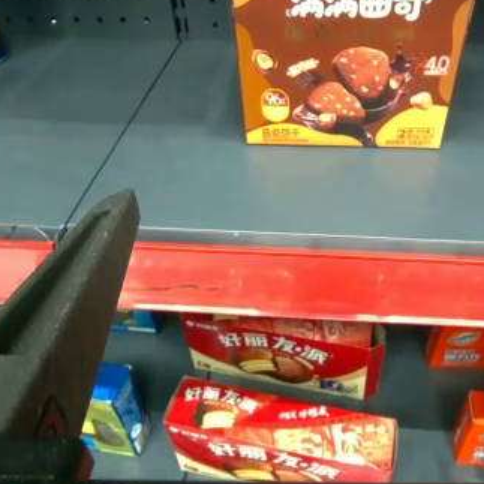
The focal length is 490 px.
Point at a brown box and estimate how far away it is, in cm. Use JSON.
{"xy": [342, 44], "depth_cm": 29.6}
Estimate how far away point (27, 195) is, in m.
0.31
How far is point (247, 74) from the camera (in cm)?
31.3
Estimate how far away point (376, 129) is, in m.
0.34
